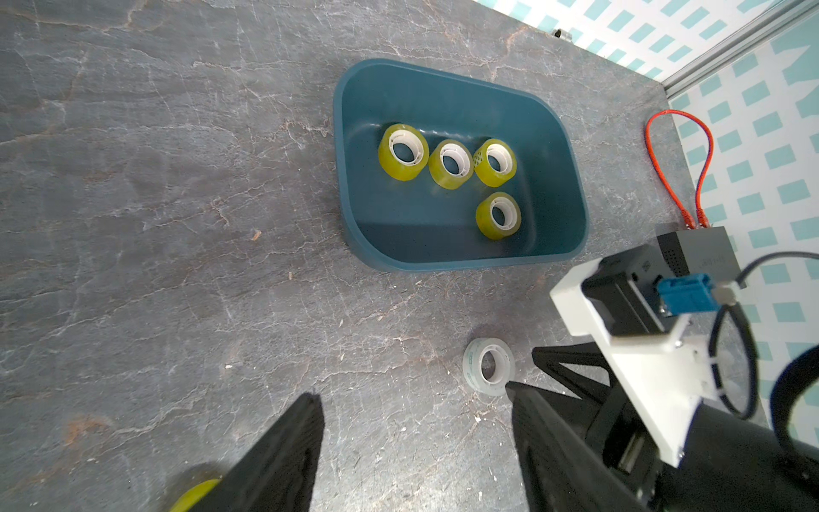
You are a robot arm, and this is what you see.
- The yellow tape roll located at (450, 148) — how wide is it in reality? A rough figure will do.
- Roughly 0.05 m
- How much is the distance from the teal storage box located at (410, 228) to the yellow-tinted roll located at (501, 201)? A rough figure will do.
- Roughly 0.11 m
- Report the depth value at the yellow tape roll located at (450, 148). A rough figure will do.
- Roughly 0.31 m
